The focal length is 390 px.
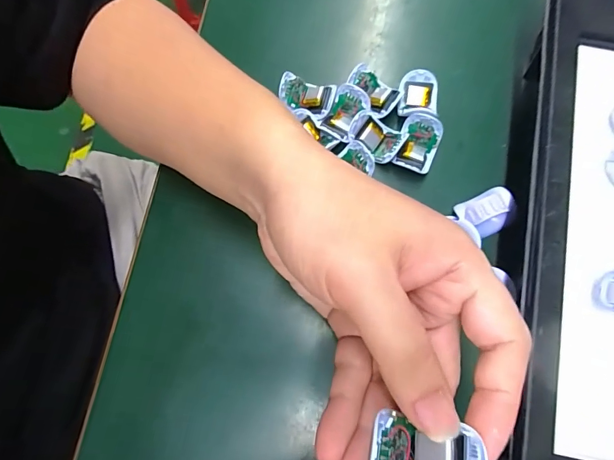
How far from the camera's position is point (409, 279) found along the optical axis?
15.8 cm

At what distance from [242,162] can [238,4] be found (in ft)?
0.849

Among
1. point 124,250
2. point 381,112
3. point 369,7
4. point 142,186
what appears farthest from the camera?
point 142,186

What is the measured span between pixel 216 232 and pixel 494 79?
25.5 centimetres

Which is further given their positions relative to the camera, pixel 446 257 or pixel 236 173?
pixel 236 173

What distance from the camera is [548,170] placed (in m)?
0.214

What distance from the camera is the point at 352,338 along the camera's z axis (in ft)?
0.590

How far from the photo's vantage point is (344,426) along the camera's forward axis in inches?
5.90

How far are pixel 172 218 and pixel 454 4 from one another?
0.299 metres

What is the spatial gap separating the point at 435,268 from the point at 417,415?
0.187 feet

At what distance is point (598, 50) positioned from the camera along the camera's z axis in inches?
12.24

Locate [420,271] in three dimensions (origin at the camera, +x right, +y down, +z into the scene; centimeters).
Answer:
(4.7, 1.7, 15.7)

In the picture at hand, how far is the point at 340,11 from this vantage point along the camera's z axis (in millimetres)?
351

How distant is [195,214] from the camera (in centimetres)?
31.3

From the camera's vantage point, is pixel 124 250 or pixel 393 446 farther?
pixel 124 250

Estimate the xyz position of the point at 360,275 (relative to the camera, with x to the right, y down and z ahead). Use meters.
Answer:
(0.020, 0.017, 0.142)

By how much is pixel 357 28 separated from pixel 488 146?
150 millimetres

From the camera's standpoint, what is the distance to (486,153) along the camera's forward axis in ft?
0.986

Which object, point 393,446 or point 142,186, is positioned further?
point 142,186

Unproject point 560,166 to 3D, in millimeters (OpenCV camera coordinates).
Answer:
(142, -35, 209)

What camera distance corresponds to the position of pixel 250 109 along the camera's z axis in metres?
0.195

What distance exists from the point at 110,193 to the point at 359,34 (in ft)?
1.065

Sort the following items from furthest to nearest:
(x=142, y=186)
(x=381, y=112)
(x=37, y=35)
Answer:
1. (x=142, y=186)
2. (x=381, y=112)
3. (x=37, y=35)
